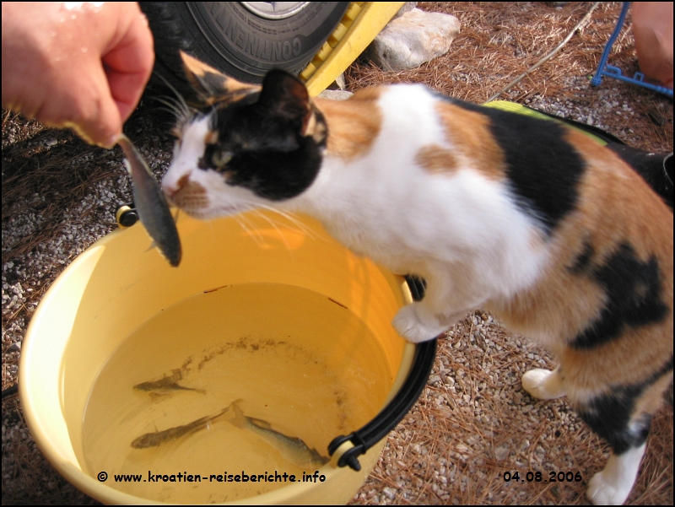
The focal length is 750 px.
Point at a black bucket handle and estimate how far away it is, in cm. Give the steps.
Pixel: (397, 402)
Opposite edges: (353, 468), (424, 283)
Apparent size = √((424 − 353)² + (468 − 283)²) = 198 px
Physical size ≈ 12.8 cm
Depth = focal length × physical size ÷ apparent size = 750 × 12.8 ÷ 198 = 48.5 cm
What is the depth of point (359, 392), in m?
0.678
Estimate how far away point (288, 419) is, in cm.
67.0
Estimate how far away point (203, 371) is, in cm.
70.4
